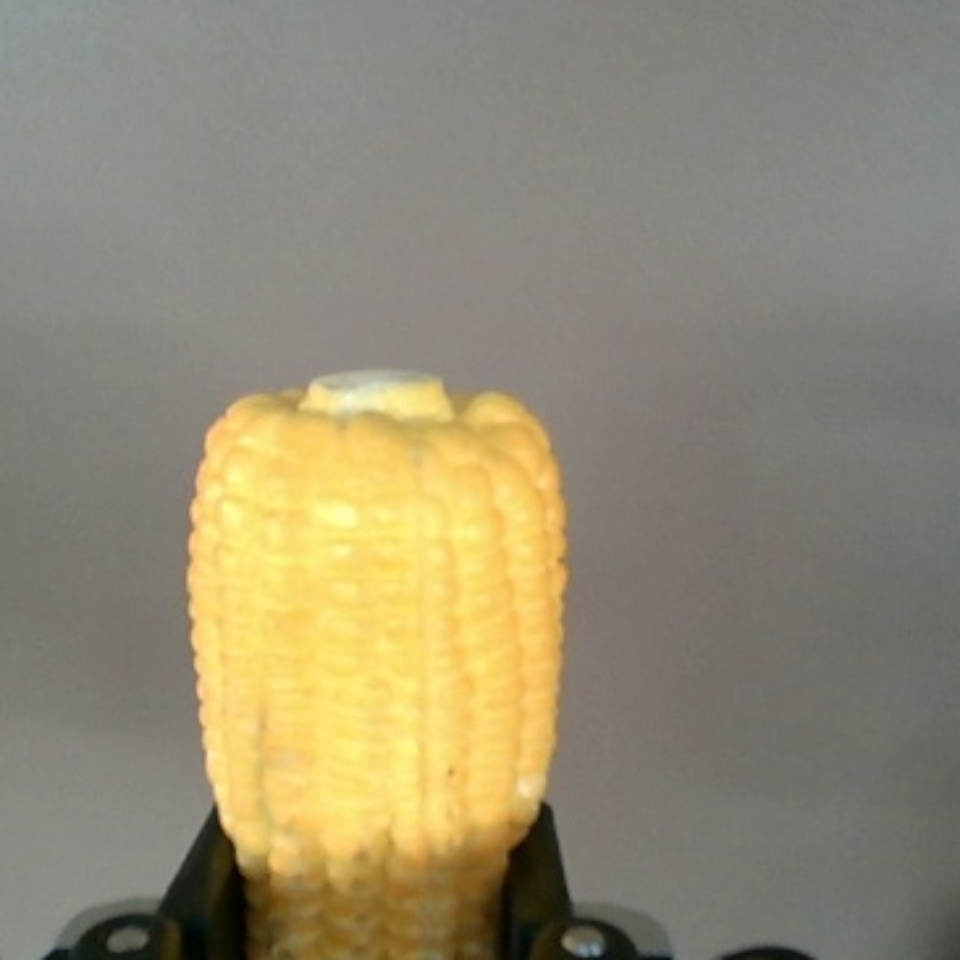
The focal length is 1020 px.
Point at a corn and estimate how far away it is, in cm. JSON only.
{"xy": [376, 578], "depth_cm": 11.7}
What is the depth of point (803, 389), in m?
0.373
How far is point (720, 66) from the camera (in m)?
0.340
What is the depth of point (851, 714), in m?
0.414
